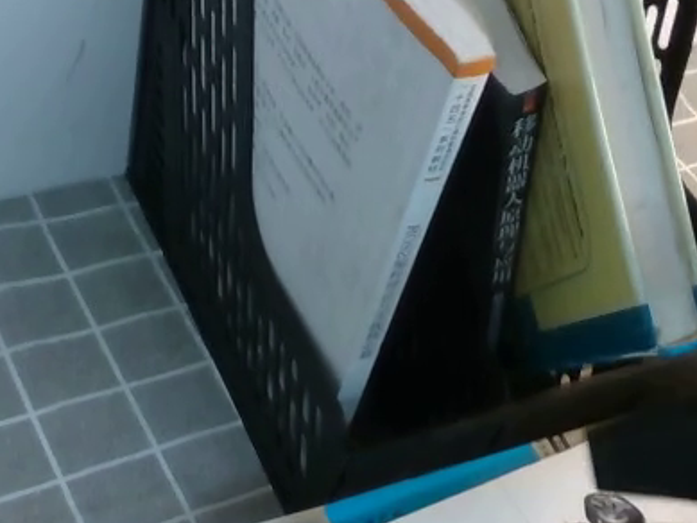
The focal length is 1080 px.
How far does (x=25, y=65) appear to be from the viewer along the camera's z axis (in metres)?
0.570

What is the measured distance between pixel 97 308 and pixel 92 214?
7.5 cm

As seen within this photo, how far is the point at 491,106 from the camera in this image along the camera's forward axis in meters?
0.439

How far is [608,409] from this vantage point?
0.526m

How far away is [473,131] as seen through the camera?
45.5 centimetres

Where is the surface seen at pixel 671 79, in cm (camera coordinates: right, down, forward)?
(17.2, -9.7, 60.1)

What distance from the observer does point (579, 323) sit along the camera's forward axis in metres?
0.477

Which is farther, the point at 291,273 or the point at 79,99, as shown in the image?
the point at 79,99

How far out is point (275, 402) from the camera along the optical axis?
0.519 meters

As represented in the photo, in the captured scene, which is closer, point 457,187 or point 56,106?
point 457,187

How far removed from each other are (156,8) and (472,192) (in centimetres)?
19.9

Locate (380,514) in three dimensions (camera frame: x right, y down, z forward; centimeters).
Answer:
(1.4, 11.1, 46.7)

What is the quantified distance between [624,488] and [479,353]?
0.138 meters

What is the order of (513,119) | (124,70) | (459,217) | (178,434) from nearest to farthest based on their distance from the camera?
(513,119) < (459,217) < (178,434) < (124,70)

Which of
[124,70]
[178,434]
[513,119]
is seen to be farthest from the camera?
[124,70]

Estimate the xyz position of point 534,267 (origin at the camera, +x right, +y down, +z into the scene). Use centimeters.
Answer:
(8.4, 0.3, 49.3)

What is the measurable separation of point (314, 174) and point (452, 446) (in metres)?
0.142

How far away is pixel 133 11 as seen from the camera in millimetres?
581

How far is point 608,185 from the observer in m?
0.437

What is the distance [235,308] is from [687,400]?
0.244m

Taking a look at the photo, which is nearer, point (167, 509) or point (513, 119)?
point (513, 119)

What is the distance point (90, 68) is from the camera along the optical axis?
1.951ft

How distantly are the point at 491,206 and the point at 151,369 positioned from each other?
21.2cm
